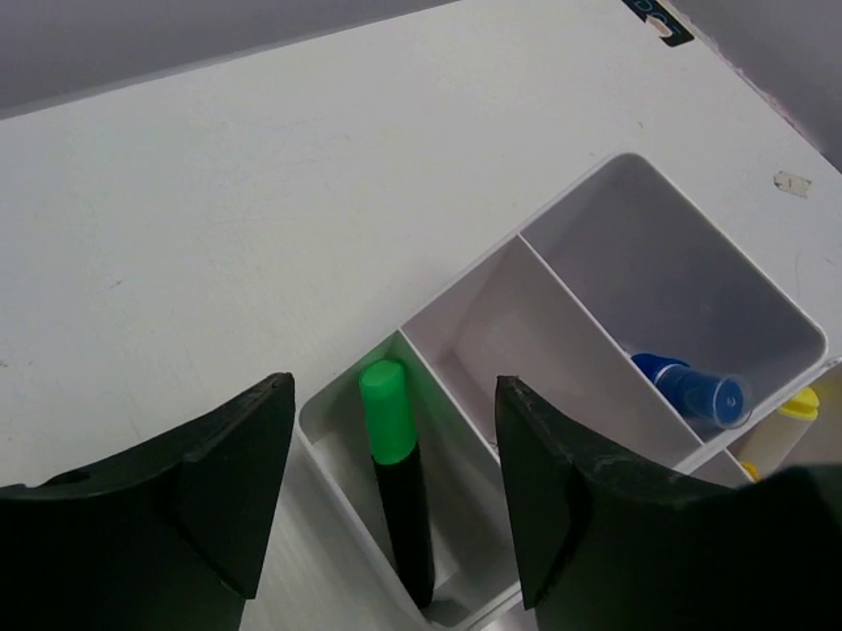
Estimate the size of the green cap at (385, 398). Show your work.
Actual span ≈ 3.8 cm
Endpoints: (379, 362), (397, 462)
Span in pixels = √((397 − 379)² + (462 − 362)²) = 102 px
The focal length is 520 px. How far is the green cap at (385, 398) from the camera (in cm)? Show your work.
Depth = focal length × actual span / span in pixels = 520 × 3.8 / 102 = 19.4 cm
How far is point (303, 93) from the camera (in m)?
0.351
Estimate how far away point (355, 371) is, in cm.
19.4
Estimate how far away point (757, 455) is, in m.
0.194
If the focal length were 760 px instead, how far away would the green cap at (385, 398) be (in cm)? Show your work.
Depth = focal length × actual span / span in pixels = 760 × 3.8 / 102 = 28.3 cm
